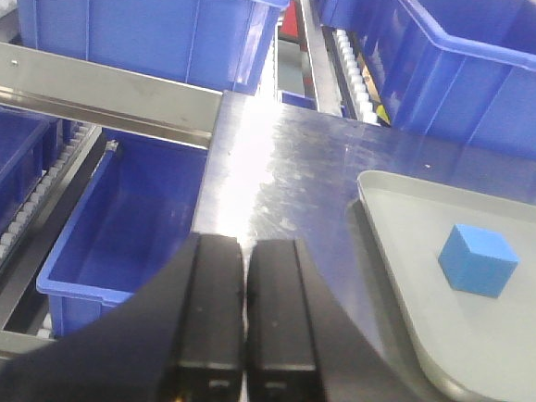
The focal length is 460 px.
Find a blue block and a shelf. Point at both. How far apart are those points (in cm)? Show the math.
Blue block: pixel (479, 257), depth ≈ 31.0 cm
Shelf: pixel (84, 92), depth ≈ 61.2 cm
Gap in the image plane ≈ 39.9 cm
Depth gap = 61.2 − 31.0 = 30.2 cm
Straight-line distance = √(gap in the image plane² + depth gap²) = √(39.9² + 30.2²) = 50.0 cm
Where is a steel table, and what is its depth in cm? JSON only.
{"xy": [278, 162], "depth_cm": 44.7}
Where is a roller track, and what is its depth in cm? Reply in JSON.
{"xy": [0, 245], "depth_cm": 96.3}
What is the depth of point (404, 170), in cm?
50.1
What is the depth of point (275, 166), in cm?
44.0
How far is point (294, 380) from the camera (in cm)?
7.3
